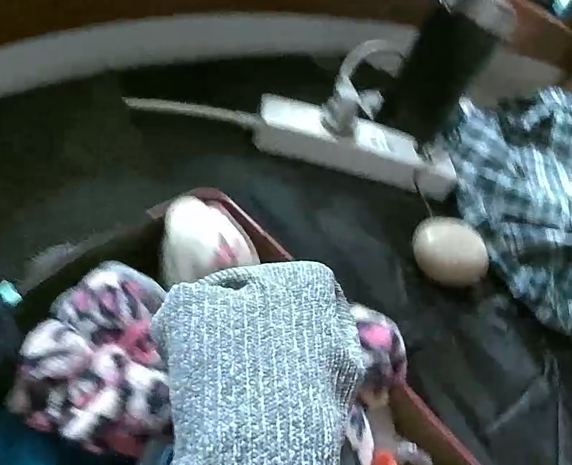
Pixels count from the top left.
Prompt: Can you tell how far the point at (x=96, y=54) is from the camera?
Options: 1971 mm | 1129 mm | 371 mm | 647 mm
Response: 371 mm

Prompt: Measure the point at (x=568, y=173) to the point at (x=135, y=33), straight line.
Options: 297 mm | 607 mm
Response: 607 mm

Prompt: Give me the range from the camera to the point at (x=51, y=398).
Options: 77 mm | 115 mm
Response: 115 mm

